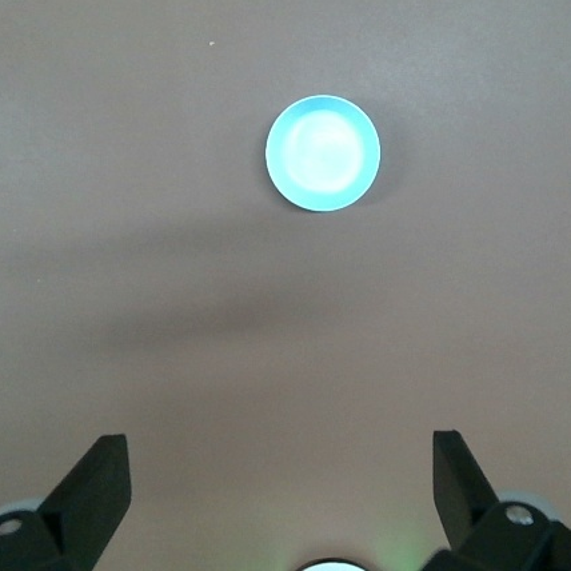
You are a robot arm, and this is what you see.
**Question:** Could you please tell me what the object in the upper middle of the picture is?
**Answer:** A shallow bowl

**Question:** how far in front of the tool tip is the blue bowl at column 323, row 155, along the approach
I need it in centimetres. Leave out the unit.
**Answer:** 43.3

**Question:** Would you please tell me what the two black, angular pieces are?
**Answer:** They are the fingers of a gripper.

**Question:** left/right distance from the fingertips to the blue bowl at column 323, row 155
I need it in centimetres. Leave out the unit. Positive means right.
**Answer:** 2.4

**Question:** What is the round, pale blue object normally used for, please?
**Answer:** Holding food

